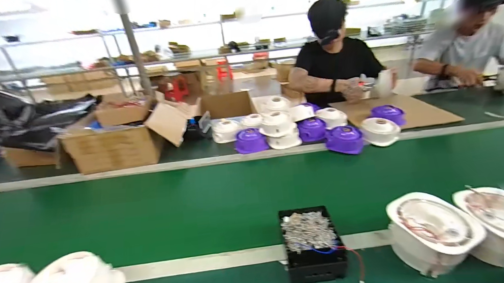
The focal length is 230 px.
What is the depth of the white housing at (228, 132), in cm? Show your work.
Edge pixels: (211, 127), (241, 127)
True span ≈ 14.0 cm
Span in pixels = 241 - 211 = 30 px
Depth = focal length · true span / span in pixels = 230 · 14.0 / 30 = 107.3 cm
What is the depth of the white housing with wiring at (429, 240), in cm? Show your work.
Edge pixels: (393, 200), (459, 264)
True span ≈ 19.1 cm
Span in pixels = √((459 - 393)² + (264 - 200)²) = 92 px
Depth = focal length · true span / span in pixels = 230 · 19.1 / 92 = 47.8 cm
